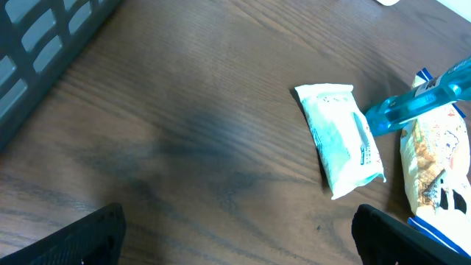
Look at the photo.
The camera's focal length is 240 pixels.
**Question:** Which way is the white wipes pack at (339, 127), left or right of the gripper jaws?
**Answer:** right

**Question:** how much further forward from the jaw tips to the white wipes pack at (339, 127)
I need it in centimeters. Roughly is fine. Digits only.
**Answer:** 15

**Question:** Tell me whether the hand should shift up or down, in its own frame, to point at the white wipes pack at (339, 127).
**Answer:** down

